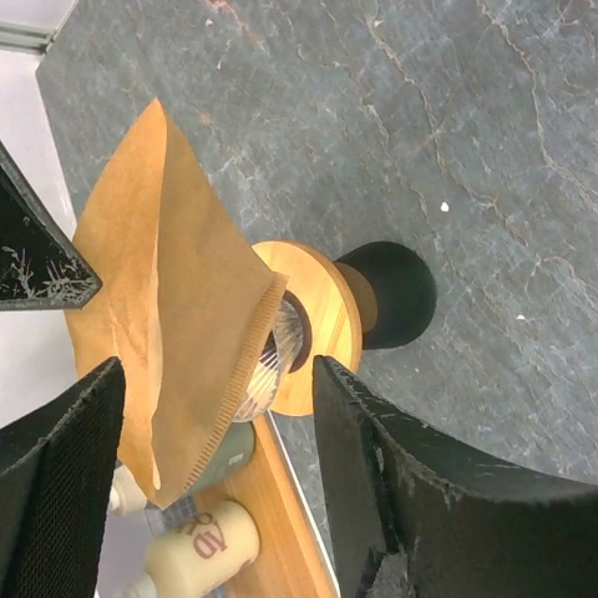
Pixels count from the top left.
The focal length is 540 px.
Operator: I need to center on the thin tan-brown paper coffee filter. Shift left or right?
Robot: left
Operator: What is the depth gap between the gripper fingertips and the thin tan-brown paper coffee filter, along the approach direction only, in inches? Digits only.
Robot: 1.0
